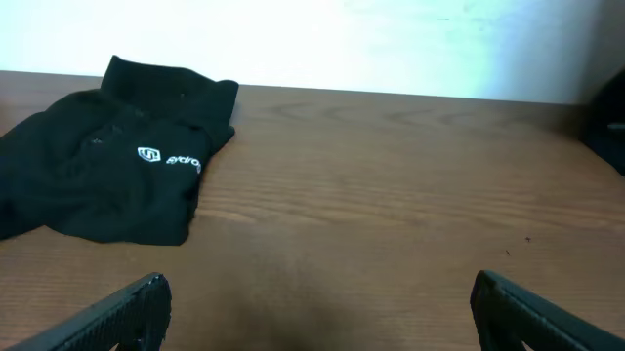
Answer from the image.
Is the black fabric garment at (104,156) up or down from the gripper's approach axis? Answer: down
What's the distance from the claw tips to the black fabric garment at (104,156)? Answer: 12.5 inches
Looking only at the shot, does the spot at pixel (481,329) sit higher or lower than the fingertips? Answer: lower
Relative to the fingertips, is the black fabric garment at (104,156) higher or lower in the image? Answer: higher
